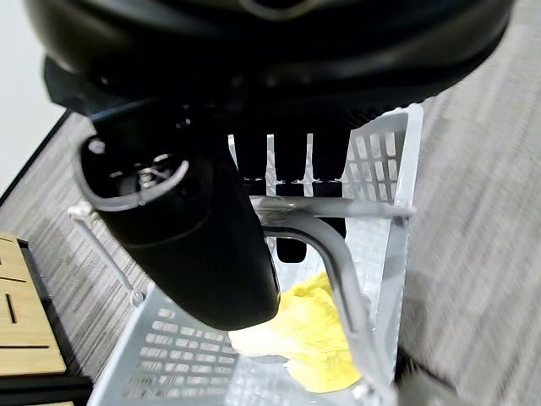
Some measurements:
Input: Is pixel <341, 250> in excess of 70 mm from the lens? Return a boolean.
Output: True
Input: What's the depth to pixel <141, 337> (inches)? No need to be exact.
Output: It's about 10 in away.
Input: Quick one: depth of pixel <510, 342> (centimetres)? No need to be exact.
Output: The camera is 44 cm from pixel <510, 342>.
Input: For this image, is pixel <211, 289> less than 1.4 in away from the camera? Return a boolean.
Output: False
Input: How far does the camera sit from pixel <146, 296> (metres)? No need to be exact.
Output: The depth is 0.27 m.
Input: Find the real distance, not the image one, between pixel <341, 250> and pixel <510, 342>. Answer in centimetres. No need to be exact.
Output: That's roughly 56 cm.
